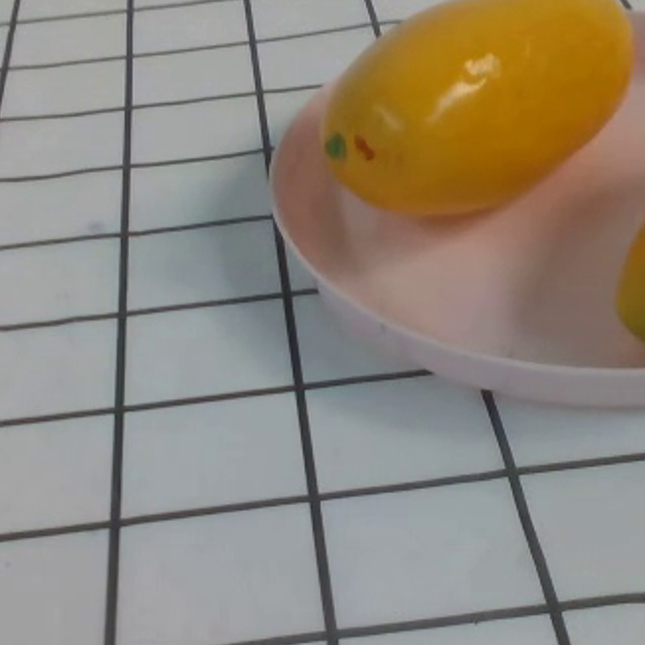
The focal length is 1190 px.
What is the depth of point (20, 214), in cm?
39.4
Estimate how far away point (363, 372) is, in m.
0.32
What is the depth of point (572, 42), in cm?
33.3
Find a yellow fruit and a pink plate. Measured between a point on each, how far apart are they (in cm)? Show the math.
Yellow fruit: pixel (481, 92), depth ≈ 31.8 cm
Pink plate: pixel (495, 299), depth ≈ 33.5 cm
Difference in the image plane ≈ 5.5 cm
Depth difference = 33.5 - 31.8 = 1.7 cm
Total distance = √(difference in the image plane² + depth difference²) = √(5.5² + 1.7²) = 5.8 cm
